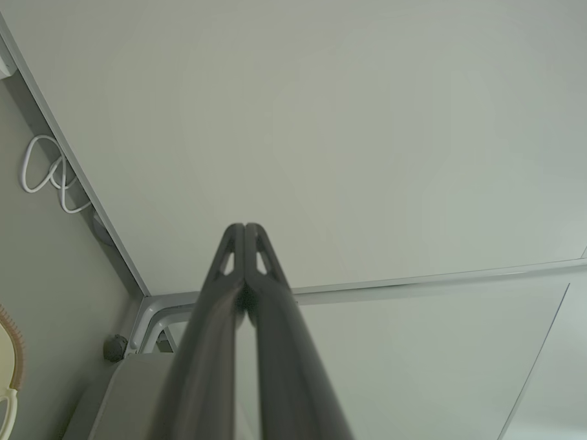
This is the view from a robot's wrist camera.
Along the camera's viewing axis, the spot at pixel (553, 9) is 0.547 metres out.
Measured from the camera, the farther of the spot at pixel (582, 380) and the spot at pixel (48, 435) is the spot at pixel (582, 380).
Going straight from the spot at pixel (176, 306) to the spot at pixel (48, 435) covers 0.449 metres.
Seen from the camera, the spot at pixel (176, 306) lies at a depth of 0.971 metres.
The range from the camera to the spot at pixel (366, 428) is 1.383 metres.
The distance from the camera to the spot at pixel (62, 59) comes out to 0.518 metres.
